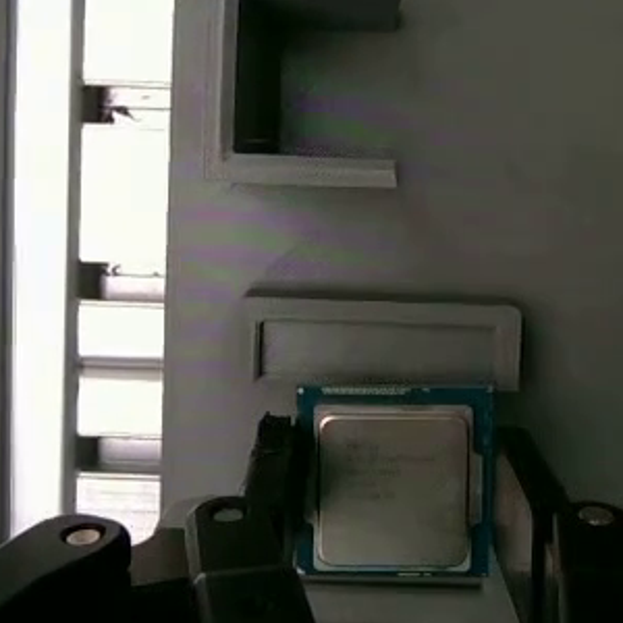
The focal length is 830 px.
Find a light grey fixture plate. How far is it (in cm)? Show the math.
Position in the image: (306, 339)
Edges: (250, 338), (520, 348)
Span in the image = sqrt((520 - 250)^2 + (348 - 338)^2) = 270 px
Physical span ≈ 5.5 cm
Distance = focal length * physical span / span in the image = 830 * 5.5 / 270 = 16.9 cm
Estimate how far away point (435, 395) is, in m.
0.161
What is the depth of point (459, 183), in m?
0.178
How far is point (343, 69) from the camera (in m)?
0.178
